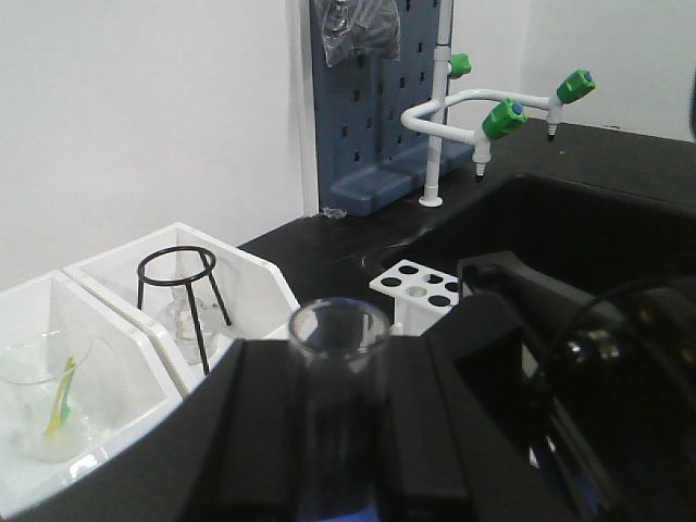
Question: Is the separation between the test tube seen at x=339, y=418 and the camera under 18 cm?
(A) No (B) Yes
Answer: (B) Yes

Question: Depth check: which is nearer the camera, point x=522, y=432 or the blue pegboard seen at x=375, y=121?
(A) point x=522, y=432 (B) the blue pegboard seen at x=375, y=121
Answer: (A) point x=522, y=432

Question: Looking at this photo, would you say point x=51, y=147 is nearer to the camera than the white tap seen at x=440, y=109?
(A) Yes (B) No
Answer: (A) Yes

Question: Tell me the distance from the viewpoint to the rack seen at x=421, y=285.
(A) 235 cm (B) 117 cm (C) 59 cm
Answer: (C) 59 cm

Question: What depth does the camera see the black counter seen at x=326, y=245 at?
(A) 88 cm (B) 48 cm
Answer: (A) 88 cm

Question: Distance between the blue pegboard seen at x=375, y=121 and the test tube seen at x=339, y=418 please
(A) 39 cm (B) 61 cm (C) 97 cm
Answer: (C) 97 cm

Question: So how far away from us is point x=558, y=424 in this picture?
(A) 19 cm (B) 27 cm
Answer: (A) 19 cm

Question: Tell me how far into the scene point x=268, y=270 sits, measured from the camera.
(A) 128 cm (B) 28 cm (C) 60 cm
Answer: (C) 60 cm

